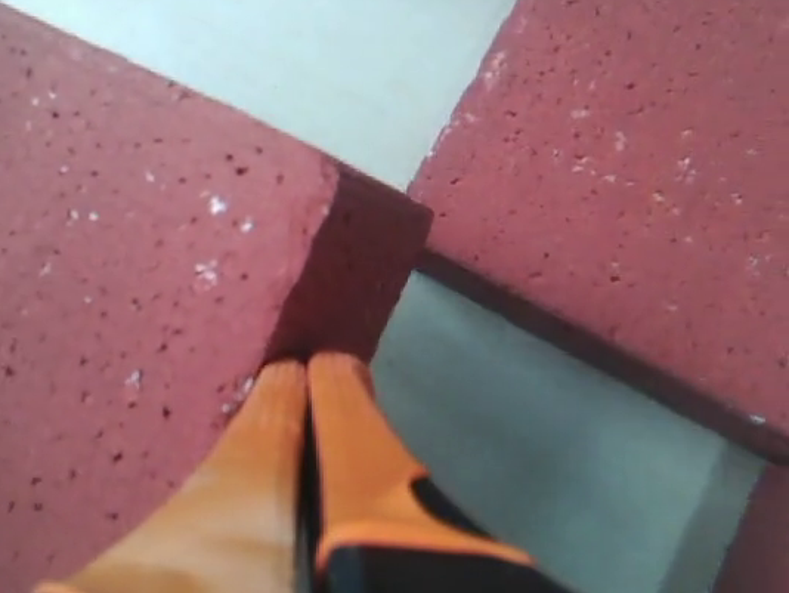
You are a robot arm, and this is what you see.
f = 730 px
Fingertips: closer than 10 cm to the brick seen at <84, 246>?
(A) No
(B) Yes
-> B
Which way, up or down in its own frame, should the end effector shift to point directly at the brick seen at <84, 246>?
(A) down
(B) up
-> B
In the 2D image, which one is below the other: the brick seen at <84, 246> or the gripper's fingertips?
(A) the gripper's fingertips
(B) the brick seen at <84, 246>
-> A
